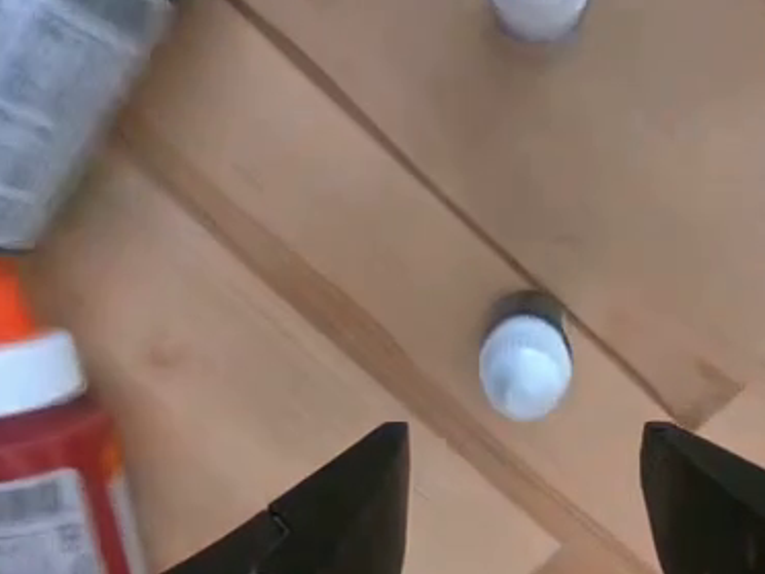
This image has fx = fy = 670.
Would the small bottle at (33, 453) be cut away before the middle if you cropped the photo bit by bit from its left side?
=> Yes.
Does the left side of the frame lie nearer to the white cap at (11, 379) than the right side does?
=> Yes.
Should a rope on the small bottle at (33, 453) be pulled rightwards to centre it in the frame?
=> Yes.
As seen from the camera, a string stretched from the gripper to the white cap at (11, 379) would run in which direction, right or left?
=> Left.
